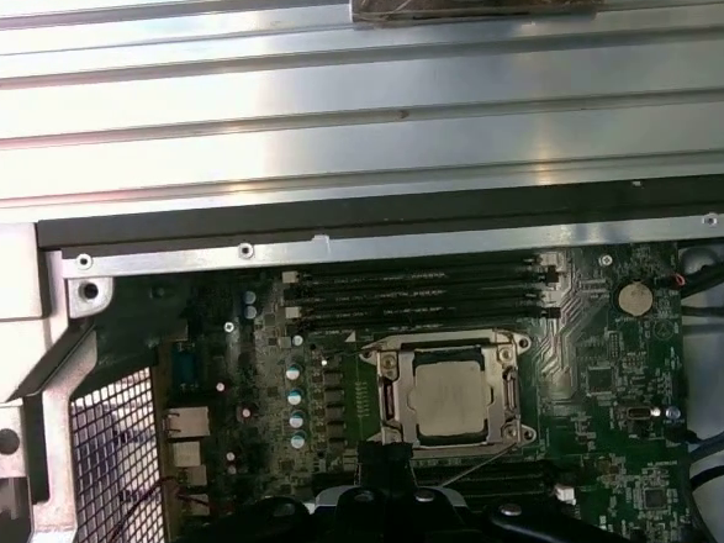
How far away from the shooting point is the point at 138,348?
8.60 inches

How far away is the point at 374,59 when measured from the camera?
319 mm

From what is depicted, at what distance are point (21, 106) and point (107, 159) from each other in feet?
0.226

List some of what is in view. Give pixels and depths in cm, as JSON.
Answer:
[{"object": "cpu cover", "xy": [511, 397], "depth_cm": 29.0}]

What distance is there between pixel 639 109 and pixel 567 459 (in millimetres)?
227

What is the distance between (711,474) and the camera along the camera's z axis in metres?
0.302

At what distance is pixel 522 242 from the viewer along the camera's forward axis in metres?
0.146

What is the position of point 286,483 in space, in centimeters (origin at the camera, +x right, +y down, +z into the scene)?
(-4.6, 12.9, 29.7)

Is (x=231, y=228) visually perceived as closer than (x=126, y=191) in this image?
Yes

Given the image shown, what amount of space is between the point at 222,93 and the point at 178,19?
5.8cm

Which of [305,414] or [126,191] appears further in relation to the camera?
[126,191]

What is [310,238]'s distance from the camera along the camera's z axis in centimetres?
14.6

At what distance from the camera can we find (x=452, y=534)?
0.097m

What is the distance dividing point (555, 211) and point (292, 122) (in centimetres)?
21.7

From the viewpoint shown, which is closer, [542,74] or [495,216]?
[495,216]

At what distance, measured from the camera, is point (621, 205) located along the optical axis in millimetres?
146

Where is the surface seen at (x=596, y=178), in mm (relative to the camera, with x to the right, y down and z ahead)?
(151, -60, 318)

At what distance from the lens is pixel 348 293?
29.4 cm
